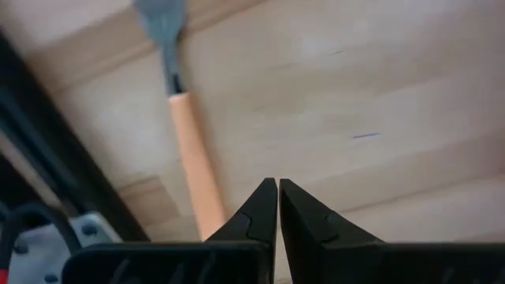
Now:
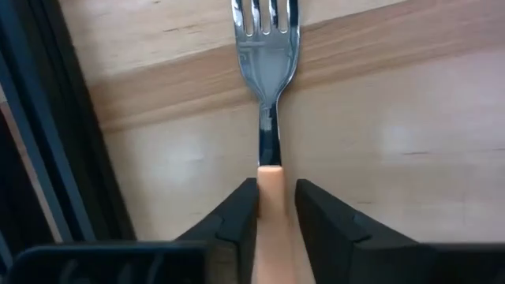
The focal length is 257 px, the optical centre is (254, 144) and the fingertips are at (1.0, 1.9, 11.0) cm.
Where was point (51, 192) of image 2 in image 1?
[30, 155]
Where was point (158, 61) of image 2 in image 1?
[79, 26]
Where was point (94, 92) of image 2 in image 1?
[34, 64]
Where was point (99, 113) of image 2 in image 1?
[44, 81]
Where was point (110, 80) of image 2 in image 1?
[44, 50]
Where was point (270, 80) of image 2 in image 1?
[168, 29]
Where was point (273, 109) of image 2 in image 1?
[173, 51]
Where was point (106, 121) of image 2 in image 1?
[52, 86]
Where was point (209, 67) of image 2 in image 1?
[120, 26]
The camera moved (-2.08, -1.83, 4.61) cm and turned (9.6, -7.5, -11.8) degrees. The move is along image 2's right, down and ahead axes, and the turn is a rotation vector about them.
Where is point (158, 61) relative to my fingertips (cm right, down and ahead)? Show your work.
Same point in image 1: (79, 26)
Lens distortion: small
With the camera's turn undone = (79, 26) rotated by (-9.6, 7.5, 11.8) degrees = (153, 55)
Shift in y = 55 − 61 = -6 px, too small to triangulate
Depth by eye ≈ 10.3 cm
Right of the camera = (x − centre x) × depth ÷ focal length = (158 − 254) × 10.3 ÷ 257 = -3.8 cm
Down from the camera = (y − centre y) × depth ÷ focal length = (61 − 144) × 10.3 ÷ 257 = -3.3 cm
Offset = (right, down, depth) − fingertips = (-3.8, -3.3, 10.3) − (1.0, 1.9, 11.0) = (-4.8, -5.2, -0.7) cm
Is that point where the fingertips would close? no
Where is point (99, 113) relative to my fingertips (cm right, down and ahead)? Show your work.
Same point in image 1: (44, 81)
Lens distortion: small, but the parallax is too slight for a reliable depth
Depth by eye ≈ 11.5 cm
Right of the camera ≈ -7.1 cm
Down from the camera ≈ -1.4 cm
Offset = (right, down, depth) − fingertips = (-7.1, -1.4, 11.5) − (1.0, 1.9, 11.0) = (-8.1, -3.3, 0.5) cm
Is that point where the fingertips would close? no
